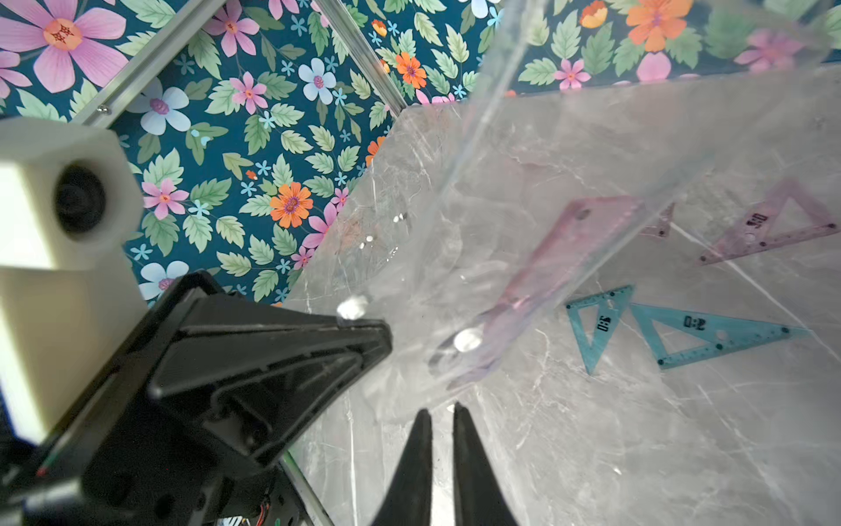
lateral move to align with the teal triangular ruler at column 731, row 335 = Right: 274 millimetres
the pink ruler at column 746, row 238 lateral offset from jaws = Right: 316 millimetres
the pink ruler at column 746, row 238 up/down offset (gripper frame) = Down: 31 millimetres
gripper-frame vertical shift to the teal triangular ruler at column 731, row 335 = Down: 95 millimetres
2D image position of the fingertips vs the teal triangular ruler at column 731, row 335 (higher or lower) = Lower
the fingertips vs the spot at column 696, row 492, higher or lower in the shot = Higher
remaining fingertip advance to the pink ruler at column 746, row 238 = 216 millimetres
